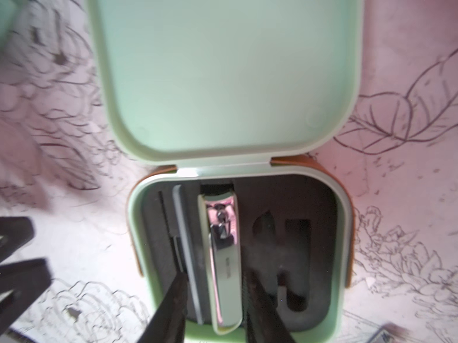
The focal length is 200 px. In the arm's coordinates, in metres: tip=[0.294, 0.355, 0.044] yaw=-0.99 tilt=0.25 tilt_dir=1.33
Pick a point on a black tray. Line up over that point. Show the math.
Black tray: pixel (323, 219)
Where the gripper would land: (219, 271)
Gap right in the image ≈ 0.049 m
Gap up in the image ≈ 0.029 m
Image right, in the arm's axes = (cos(yaw), sin(yaw)) = (cos(-0.99), sin(-0.99)) = (0.549, -0.836)
Image up, in the arm's axes = (-sin(yaw), cos(yaw)) = (0.836, 0.549)
Move = gap right · image right + gap up · image up = 0.049 · (0.549, -0.836) + 0.029 · (0.836, 0.549) = (0.051, -0.025) m
New position = tip + move = (0.294, 0.355) + (0.051, -0.025) = (0.345, 0.330) m
Distance to move = √(0.051² + (-0.025)²) = 0.057 m
Lined up to begin with (within 0.02 m)? 0.057 ≥ 0.02, so no
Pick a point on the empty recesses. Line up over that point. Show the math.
Empty recesses: pixel (297, 243)
Where the gripper would land: (219, 271)
Gap right in the image ≈ 0.038 m
Gap up in the image ≈ 0.014 m
Image right, in the arm's axes = (cos(yaw), sin(yaw)) = (cos(-0.99), sin(-0.99)) = (0.549, -0.836)
Image up, in the arm's axes = (-sin(yaw), cos(yaw)) = (0.836, 0.549)
Move = gap right · image right + gap up · image up = 0.038 · (0.549, -0.836) + 0.014 · (0.836, 0.549) = (0.033, -0.024) m
New position = tip + move = (0.294, 0.355) + (0.033, -0.024) = (0.327, 0.331) m
Distance to move = √(0.033² + (-0.024)²) = 0.041 m
Lined up to begin with (within 0.02 m)? 0.041 ≥ 0.02, so no
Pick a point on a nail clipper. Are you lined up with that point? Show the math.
Nail clipper: pixel (222, 258)
Where the gripper would land: (219, 271)
Gap right in the image ≈ 0.001 m
Gap up in the image ≈ 0.007 m
Image right, in the arm's axes = (cos(yaw), sin(yaw)) = (cos(-0.99), sin(-0.99)) = (0.549, -0.836)
Image up, in the arm's axes = (-sin(yaw), cos(yaw)) = (0.836, 0.549)
Move = gap right · image right + gap up · image up = 0.001 · (0.549, -0.836) + 0.007 · (0.836, 0.549) = (0.006, 0.003) m
New position = tip + move = (0.294, 0.355) + (0.006, 0.003) = (0.300, 0.358) m
Distance to move = √(0.006² + 0.003²) = 0.007 m
Lined up (within 0.02 m)? 0.007 < 0.02, so yes
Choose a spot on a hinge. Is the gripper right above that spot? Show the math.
Hinge: pixel (224, 167)
Where the gripper would land: (219, 271)
Gap right in the image ≈ 0.002 m
Gap up in the image ≈ 0.052 m
Image right, in the arm's axes = (cos(yaw), sin(yaw)) = (cos(-0.99), sin(-0.99)) = (0.549, -0.836)
Image up, in the arm's axes = (-sin(yaw), cos(yaw)) = (0.836, 0.549)
Move = gap right · image right + gap up · image up = 0.002 · (0.549, -0.836) + 0.052 · (0.836, 0.549) = (0.045, 0.027) m
New position = tip + move = (0.294, 0.355) + (0.045, 0.027) = (0.339, 0.382) m
Distance to move = √(0.045² + 0.027²) = 0.052 m
Lined up (within 0.02 m)? 0.052 ≥ 0.02, so no
